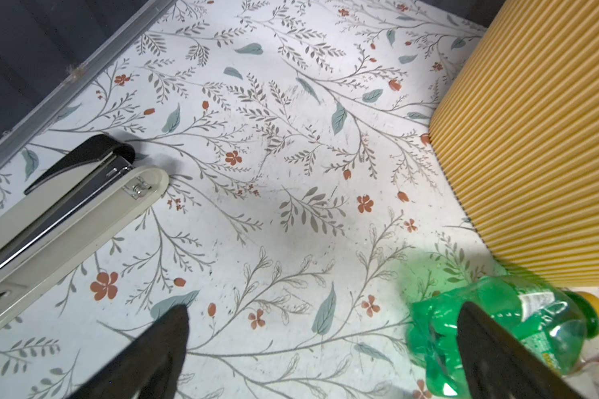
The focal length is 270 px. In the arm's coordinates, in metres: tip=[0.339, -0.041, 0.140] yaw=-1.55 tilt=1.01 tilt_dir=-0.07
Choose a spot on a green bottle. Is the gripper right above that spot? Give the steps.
Green bottle: pixel (522, 320)
Spot straight below the gripper: (293, 330)
Gap right in the image ~ 0.152 m
Gap up in the image ~ 0.004 m
Image right, in the arm's axes = (cos(yaw), sin(yaw)) = (cos(-1.55), sin(-1.55)) = (0.021, -1.000)
Image up, in the arm's axes = (-sin(yaw), cos(yaw)) = (1.000, 0.021)
Move = gap right * image right + gap up * image up = 0.152 * (0.021, -1.000) + 0.004 * (1.000, 0.021) = (0.007, -0.152) m
Goal = tip + move = (0.339, -0.041) + (0.007, -0.152) = (0.346, -0.193) m
Length of the move = sqrt(0.007**2 + (-0.152)**2) = 0.152 m
Lined up (within 0.02 m)? 0.152 >= 0.02, so no
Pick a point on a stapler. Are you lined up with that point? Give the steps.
Stapler: pixel (39, 223)
Spot straight below the gripper: (293, 330)
Gap right in the image ~ -0.175 m
Gap up in the image ~ 0.058 m
Image right, in the arm's axes = (cos(yaw), sin(yaw)) = (cos(-1.55), sin(-1.55)) = (0.021, -1.000)
Image up, in the arm's axes = (-sin(yaw), cos(yaw)) = (1.000, 0.021)
Move = gap right * image right + gap up * image up = -0.175 * (0.021, -1.000) + 0.058 * (1.000, 0.021) = (0.054, 0.176) m
Goal = tip + move = (0.339, -0.041) + (0.054, 0.176) = (0.393, 0.135) m
Length of the move = sqrt(0.054**2 + 0.176**2) = 0.184 m
Lined up (within 0.02 m)? 0.184 >= 0.02, so no
